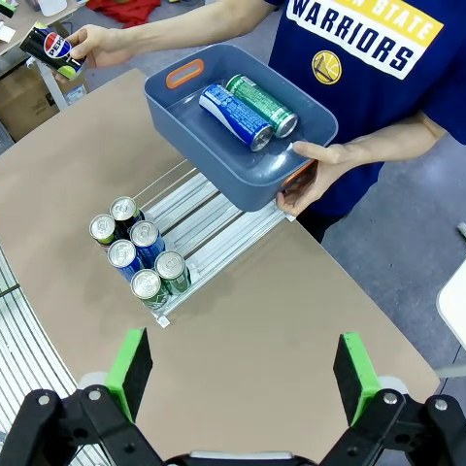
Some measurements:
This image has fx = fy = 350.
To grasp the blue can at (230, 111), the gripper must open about 0.050m.
